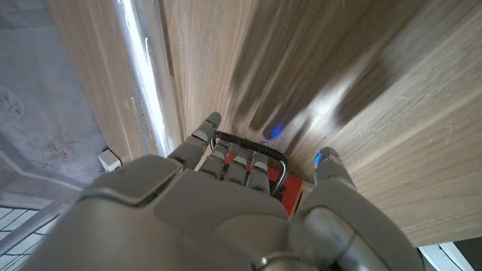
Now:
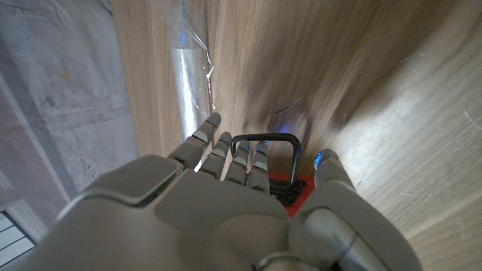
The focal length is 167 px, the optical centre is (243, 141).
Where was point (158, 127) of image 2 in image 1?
[96, 43]
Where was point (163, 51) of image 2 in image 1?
out of view
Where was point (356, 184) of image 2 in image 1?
[343, 92]
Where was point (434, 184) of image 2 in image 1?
[439, 79]
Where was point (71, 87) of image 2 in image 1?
out of view
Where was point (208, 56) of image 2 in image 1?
out of view
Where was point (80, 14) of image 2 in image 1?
out of view
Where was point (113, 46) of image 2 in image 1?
out of view
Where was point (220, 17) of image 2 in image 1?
out of view
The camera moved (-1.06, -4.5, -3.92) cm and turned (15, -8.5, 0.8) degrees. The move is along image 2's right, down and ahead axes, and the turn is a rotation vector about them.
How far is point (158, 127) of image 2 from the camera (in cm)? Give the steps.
Match in image 1: (96, 43)
Lens distortion: small, but non-square pixels can throw off triangulation
Estimated depth ≈ 43.8 cm
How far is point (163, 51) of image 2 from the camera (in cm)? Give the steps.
Match in image 1: out of view, so can't triangulate
Estimated depth ≈ 30.9 cm
